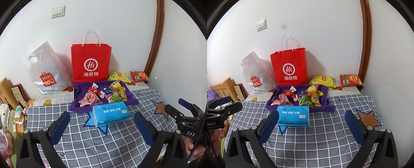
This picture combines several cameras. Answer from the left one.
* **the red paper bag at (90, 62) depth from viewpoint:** 45 centimetres.
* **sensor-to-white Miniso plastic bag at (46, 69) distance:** 34 centimetres.
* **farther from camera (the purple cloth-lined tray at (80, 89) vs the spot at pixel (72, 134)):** The purple cloth-lined tray at (80, 89).
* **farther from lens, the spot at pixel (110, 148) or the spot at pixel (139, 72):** The spot at pixel (139, 72).
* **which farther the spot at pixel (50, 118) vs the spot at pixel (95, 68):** The spot at pixel (95, 68).
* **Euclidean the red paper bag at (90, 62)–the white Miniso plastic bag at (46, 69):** 26 centimetres.
